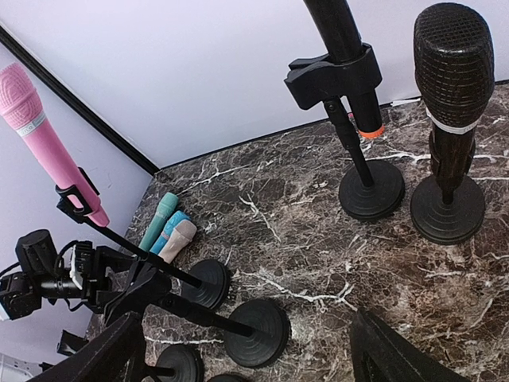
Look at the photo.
Q: Is nudging the black microphone @ column 453, row 44 to the right in the camera frame the way to close the gap between it and the gripper?
A: no
Q: If a gripper meant to grasp the leftmost of the black microphone @ column 453, row 44 or the pink microphone @ column 21, row 111 in the image slipped onto the other one, which did it end up grasping?
A: the black microphone
Q: To back off from the pink microphone @ column 21, row 111, should the gripper head left or right in the camera's view?
A: right
Q: Suppose a person claims the black microphone @ column 453, row 44 is farther from the lens than the pink microphone @ column 21, row 111. Is that person right or wrong?
A: wrong
